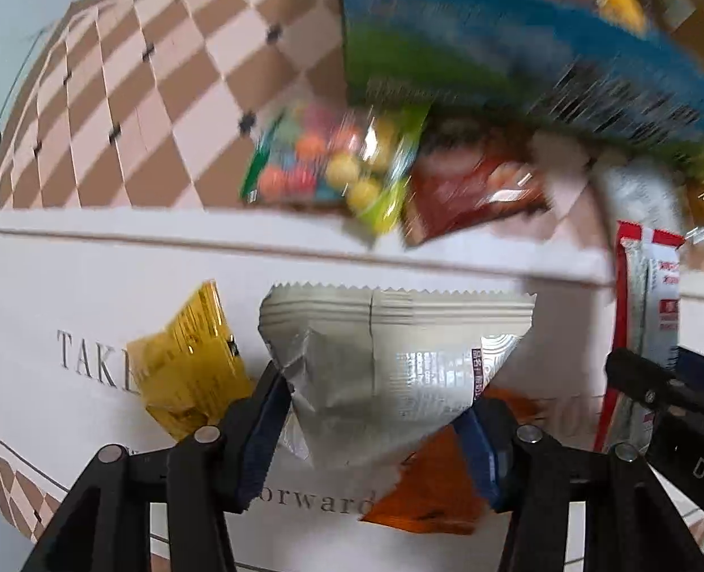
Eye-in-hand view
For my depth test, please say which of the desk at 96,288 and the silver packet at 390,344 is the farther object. desk
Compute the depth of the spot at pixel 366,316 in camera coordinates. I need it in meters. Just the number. 0.084
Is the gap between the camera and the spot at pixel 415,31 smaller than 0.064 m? No
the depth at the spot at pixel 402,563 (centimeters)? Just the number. 17.4
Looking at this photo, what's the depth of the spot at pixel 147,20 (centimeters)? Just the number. 21.1
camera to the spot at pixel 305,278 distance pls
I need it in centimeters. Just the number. 18.8
